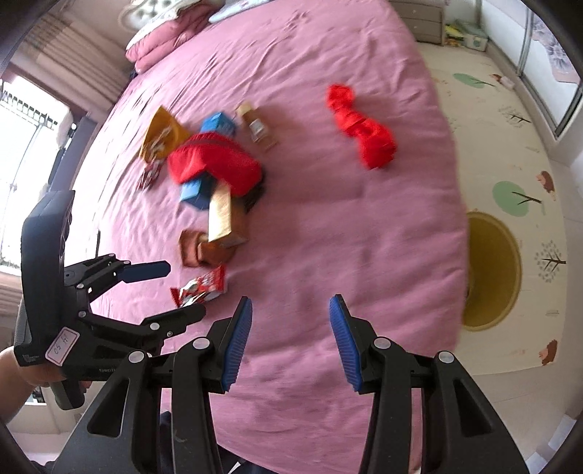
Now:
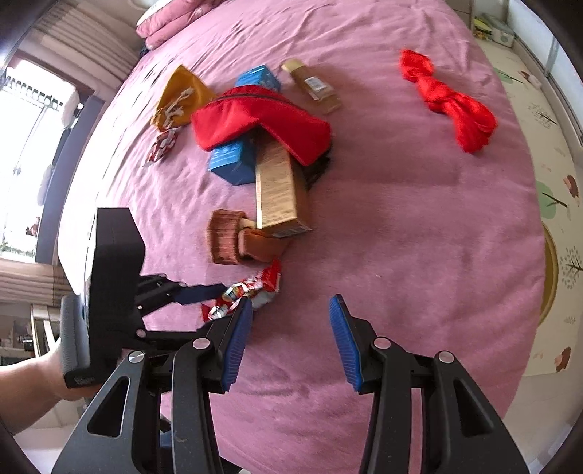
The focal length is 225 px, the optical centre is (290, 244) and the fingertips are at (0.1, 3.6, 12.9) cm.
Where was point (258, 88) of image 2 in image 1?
[213, 135]
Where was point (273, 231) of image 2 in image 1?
[219, 243]
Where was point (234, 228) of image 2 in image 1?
[195, 242]
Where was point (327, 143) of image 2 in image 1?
[257, 178]
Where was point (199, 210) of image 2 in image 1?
[176, 229]
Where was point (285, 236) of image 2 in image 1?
[229, 246]
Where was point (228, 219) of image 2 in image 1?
[191, 236]
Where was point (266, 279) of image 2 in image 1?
[217, 277]
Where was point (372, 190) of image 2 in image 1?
[292, 208]
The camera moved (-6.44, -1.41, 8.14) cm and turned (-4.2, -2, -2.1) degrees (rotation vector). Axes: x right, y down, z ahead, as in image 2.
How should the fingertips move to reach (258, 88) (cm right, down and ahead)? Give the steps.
Same point in image 1: (213, 135)
Lens distortion: too large to triangulate
Depth by eye ≈ 21.8 cm
Right of the camera ≈ -3.7 cm
Down from the camera ≈ -18.7 cm
From the fingertips = (right, down, depth) − fingertips = (-3.7, -18.7, 21.8) − (0.1, 3.6, 12.9) = (-3.8, -22.3, 8.9) cm
Between the fingers? no
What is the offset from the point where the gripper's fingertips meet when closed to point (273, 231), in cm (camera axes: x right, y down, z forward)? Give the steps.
Same point in image 1: (219, 243)
Lens distortion: too large to triangulate
Depth by eye ≈ 19.8 cm
Right of the camera = (x − centre x) × depth ÷ focal length = (273 − 290) × 19.8 ÷ 225 = -1.5 cm
Down from the camera = (y − centre y) × depth ÷ focal length = (231 − 244) × 19.8 ÷ 225 = -1.1 cm
From the fingertips = (right, down, depth) − fingertips = (-1.5, -1.1, 19.8) − (0.1, 3.6, 12.9) = (-1.6, -4.7, 6.9) cm
Between the fingers? no
